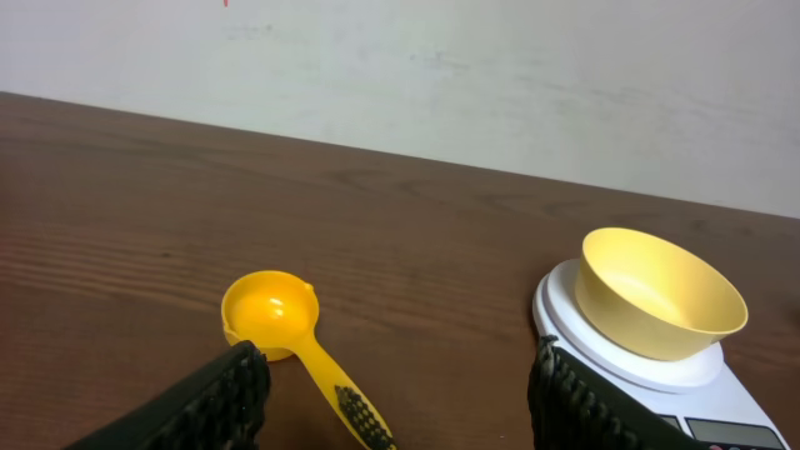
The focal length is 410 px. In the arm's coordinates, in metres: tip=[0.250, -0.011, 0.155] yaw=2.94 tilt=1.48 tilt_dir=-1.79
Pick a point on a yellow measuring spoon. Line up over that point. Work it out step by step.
Yellow measuring spoon: at (290, 331)
Spot straight below the gripper: below the picture
Gap right in the picture: about -0.054 m
Gap up in the picture: about 0.139 m
Picture right, in the arm's axes = (cos(yaw), sin(yaw)) = (cos(2.94), sin(2.94)) = (-0.980, 0.200)
Picture up, in the arm's axes = (-sin(yaw), cos(yaw)) = (-0.200, -0.980)
Move = gap right * picture right + gap up * picture up = -0.054 * (-0.980, 0.200) + 0.139 * (-0.200, -0.980) = (0.025, -0.147) m
New position = tip + move = (0.250, -0.011) + (0.025, -0.147) = (0.275, -0.158) m
Distance to move = sqrt(0.025^2 + (-0.147)^2) = 0.149 m
Lined up to begin with (within 0.02 m)? 0.149 >= 0.02, so no
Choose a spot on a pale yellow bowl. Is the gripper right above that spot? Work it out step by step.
Pale yellow bowl: at (661, 294)
Spot straight below the gripper: below the picture
Gap right in the picture: about 0.249 m
Gap up in the picture: about 0.203 m
Picture right, in the arm's axes = (cos(yaw), sin(yaw)) = (cos(2.94), sin(2.94)) = (-0.980, 0.200)
Picture up, in the arm's axes = (-sin(yaw), cos(yaw)) = (-0.200, -0.980)
Move = gap right * picture right + gap up * picture up = 0.249 * (-0.980, 0.200) + 0.203 * (-0.200, -0.980) = (-0.285, -0.149) m
New position = tip + move = (0.250, -0.011) + (-0.285, -0.149) = (-0.035, -0.160) m
Distance to move = sqrt((-0.285)^2 + (-0.149)^2) = 0.322 m
Lined up (within 0.02 m)? 0.322 >= 0.02, so no
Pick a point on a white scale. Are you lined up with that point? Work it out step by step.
White scale: at (724, 403)
Spot straight below the gripper: below the picture
Gap right in the picture: about 0.261 m
Gap up in the picture: about 0.117 m
Picture right, in the arm's axes = (cos(yaw), sin(yaw)) = (cos(2.94), sin(2.94)) = (-0.980, 0.200)
Picture up, in the arm's axes = (-sin(yaw), cos(yaw)) = (-0.200, -0.980)
Move = gap right * picture right + gap up * picture up = 0.261 * (-0.980, 0.200) + 0.117 * (-0.200, -0.980) = (-0.279, -0.062) m
New position = tip + move = (0.250, -0.011) + (-0.279, -0.062) = (-0.029, -0.073) m
Distance to move = sqrt((-0.279)^2 + (-0.062)^2) = 0.286 m
Lined up (within 0.02 m)? 0.286 >= 0.02, so no
